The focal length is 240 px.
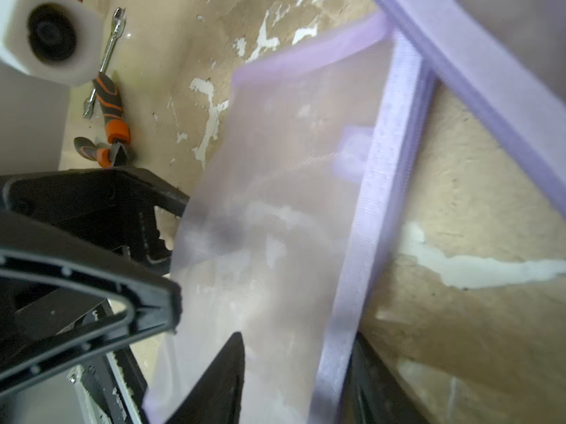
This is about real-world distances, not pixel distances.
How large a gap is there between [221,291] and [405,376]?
10.4 centimetres

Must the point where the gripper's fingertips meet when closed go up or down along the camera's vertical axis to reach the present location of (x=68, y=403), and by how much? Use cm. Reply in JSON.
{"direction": "down", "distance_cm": 16.3}

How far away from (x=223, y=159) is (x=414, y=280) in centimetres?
12.4

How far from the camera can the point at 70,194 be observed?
0.123m

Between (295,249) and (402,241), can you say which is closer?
(402,241)

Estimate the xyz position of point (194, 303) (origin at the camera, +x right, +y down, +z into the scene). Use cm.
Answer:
(-5.9, 5.8, 16.5)

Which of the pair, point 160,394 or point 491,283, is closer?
point 491,283

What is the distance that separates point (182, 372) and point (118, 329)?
11.0 centimetres

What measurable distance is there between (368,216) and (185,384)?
16.5 centimetres

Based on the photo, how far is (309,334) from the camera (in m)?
0.108

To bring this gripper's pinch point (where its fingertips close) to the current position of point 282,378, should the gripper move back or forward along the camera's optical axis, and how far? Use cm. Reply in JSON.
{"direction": "forward", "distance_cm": 2.1}

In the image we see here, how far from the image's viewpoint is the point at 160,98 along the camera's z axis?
21.8cm

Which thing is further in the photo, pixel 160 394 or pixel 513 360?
pixel 160 394

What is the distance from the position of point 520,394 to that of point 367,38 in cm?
12.7

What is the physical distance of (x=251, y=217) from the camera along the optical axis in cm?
13.6

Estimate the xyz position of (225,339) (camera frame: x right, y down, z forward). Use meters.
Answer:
(-0.034, 0.070, 0.143)

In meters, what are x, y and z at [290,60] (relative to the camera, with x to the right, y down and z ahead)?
(0.005, -0.075, 0.126)

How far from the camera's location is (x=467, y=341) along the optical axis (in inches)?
2.85

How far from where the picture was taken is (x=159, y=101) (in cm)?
21.8

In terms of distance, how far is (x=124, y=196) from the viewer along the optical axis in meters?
0.147

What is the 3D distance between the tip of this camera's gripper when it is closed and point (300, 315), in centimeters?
1.8

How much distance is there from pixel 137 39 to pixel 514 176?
33.4 cm

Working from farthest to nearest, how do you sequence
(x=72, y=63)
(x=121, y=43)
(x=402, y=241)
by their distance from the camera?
(x=121, y=43), (x=72, y=63), (x=402, y=241)

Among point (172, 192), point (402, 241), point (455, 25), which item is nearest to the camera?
point (455, 25)

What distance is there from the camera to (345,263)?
0.088 metres

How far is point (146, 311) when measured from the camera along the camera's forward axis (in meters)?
0.080

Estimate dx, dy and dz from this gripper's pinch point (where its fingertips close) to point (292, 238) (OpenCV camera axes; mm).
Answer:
(-1, -38, 22)
